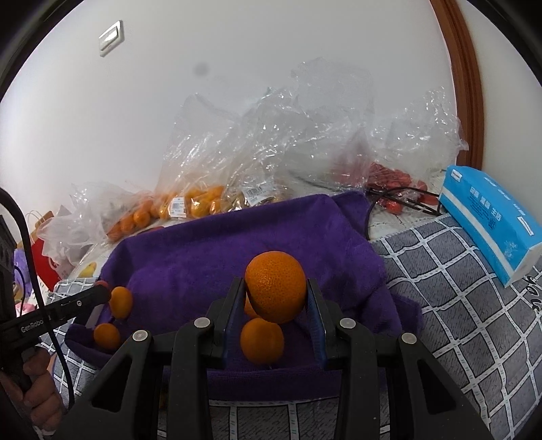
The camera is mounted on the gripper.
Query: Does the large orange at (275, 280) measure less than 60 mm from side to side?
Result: yes
